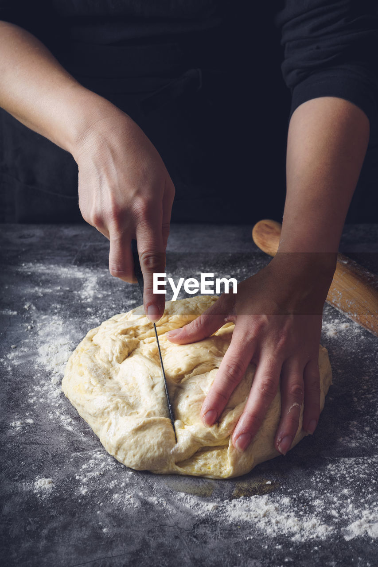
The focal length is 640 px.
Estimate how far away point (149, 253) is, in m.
0.51
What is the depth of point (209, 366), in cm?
61.0
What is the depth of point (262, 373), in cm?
56.3
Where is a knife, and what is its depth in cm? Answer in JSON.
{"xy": [141, 289], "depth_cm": 54.9}
